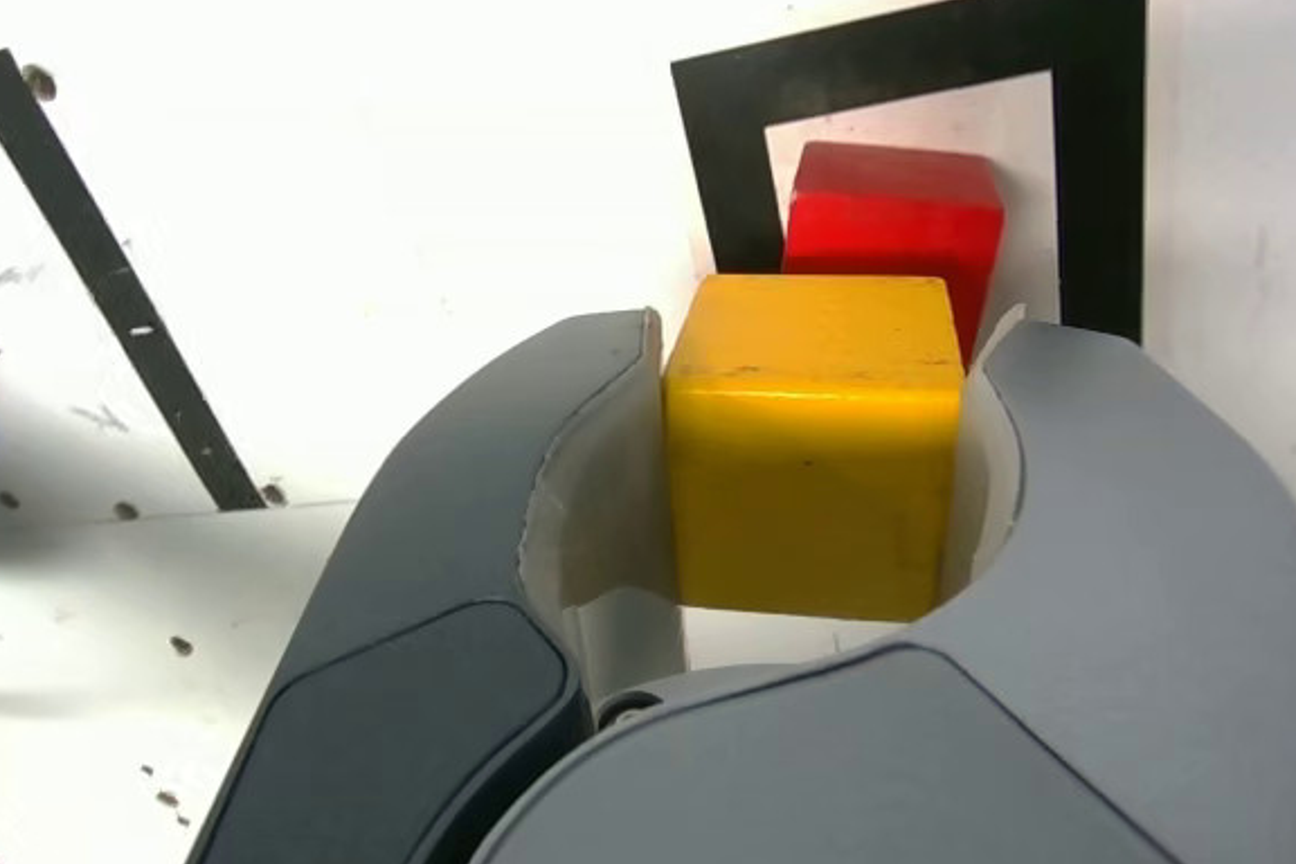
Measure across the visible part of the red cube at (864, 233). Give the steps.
Real size ≈ 3.9 cm
Edges: (791, 216), (993, 263)
Size in the image = √((993 − 791)² + (263 − 216)²) = 207 px
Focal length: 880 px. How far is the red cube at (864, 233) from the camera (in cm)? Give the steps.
Depth = focal length × real size ÷ size in the image = 880 × 3.9 ÷ 207 = 16.6 cm
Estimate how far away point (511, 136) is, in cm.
21.2
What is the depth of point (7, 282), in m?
0.266
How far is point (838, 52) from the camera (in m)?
0.189
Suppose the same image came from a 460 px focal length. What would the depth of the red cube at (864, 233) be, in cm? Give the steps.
Depth = focal length × real size ÷ size in the image = 460 × 3.9 ÷ 207 = 8.7 cm
